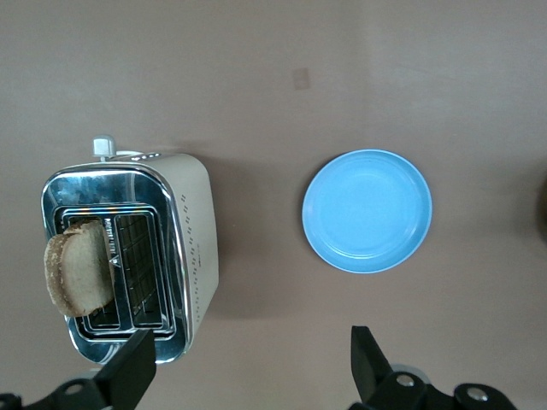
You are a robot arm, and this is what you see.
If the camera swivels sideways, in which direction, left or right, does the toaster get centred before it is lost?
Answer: Left
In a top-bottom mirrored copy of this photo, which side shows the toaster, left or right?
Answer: Left
